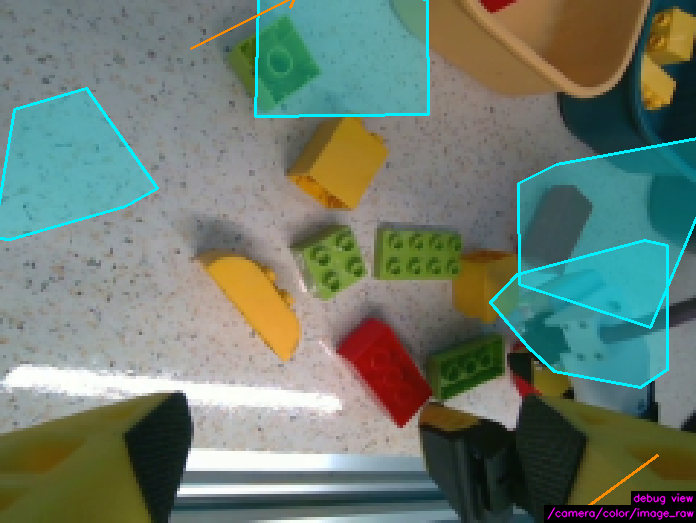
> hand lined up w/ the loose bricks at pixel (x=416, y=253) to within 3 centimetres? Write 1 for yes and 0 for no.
0
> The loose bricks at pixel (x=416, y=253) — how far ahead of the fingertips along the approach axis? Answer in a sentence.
The loose bricks at pixel (x=416, y=253) are 17.6 centimetres ahead.
